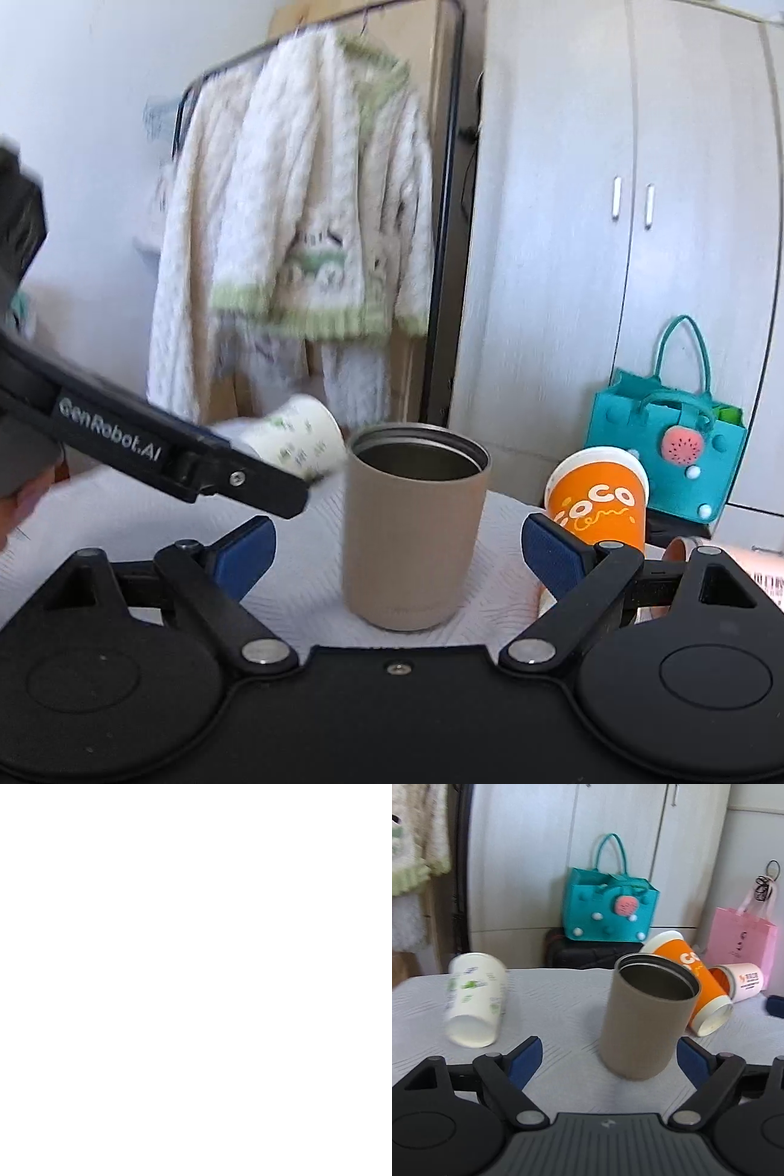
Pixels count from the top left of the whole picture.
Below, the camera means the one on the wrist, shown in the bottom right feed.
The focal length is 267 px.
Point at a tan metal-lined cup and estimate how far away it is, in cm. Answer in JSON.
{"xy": [644, 1016], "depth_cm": 20.3}
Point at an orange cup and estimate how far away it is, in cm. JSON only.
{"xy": [708, 992], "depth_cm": 30.4}
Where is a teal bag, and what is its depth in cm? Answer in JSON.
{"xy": [609, 908], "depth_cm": 82.1}
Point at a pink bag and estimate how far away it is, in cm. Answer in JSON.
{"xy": [741, 938], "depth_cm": 95.5}
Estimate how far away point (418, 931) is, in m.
0.784
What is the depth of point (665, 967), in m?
0.245
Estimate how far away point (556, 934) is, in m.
0.934
